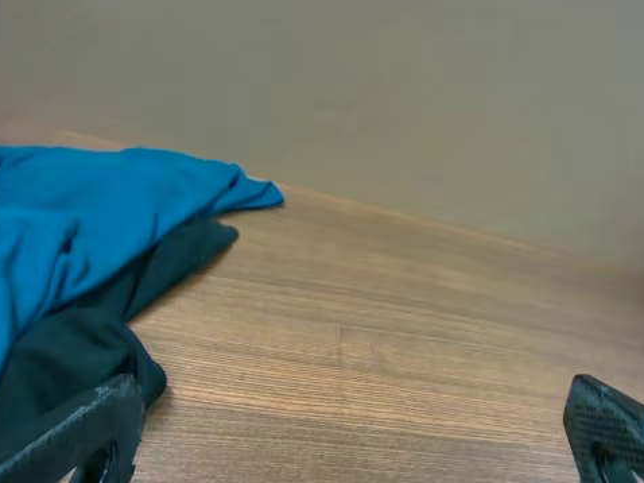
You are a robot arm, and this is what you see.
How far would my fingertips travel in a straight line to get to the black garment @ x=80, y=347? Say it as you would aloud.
twenty-two centimetres
